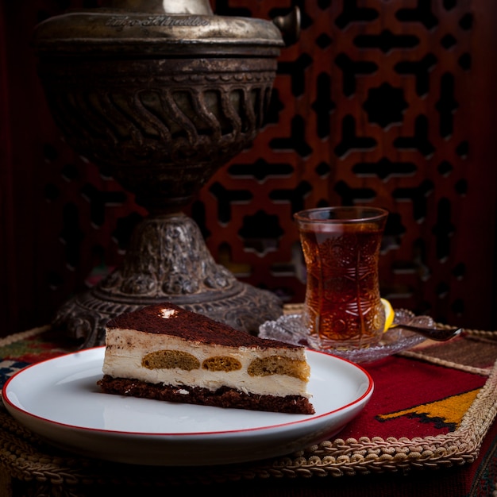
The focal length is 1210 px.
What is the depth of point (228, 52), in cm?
81.6
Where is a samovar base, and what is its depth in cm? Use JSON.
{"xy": [164, 280], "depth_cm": 87.8}
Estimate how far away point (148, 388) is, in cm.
70.7
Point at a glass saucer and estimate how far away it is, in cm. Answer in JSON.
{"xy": [356, 355], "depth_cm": 76.7}
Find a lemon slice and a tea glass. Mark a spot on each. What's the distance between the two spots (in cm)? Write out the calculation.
Lemon slice: pixel (388, 313), depth ≈ 82.8 cm
Tea glass: pixel (341, 275), depth ≈ 78.8 cm
Gap in the image plane ≈ 4.5 cm
Depth gap = 82.8 − 78.8 = 4.0 cm
Distance = √(gap in the image plane² + depth gap²) = √(4.5² + 4.0²) = 6.0 cm
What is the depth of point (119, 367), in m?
0.71
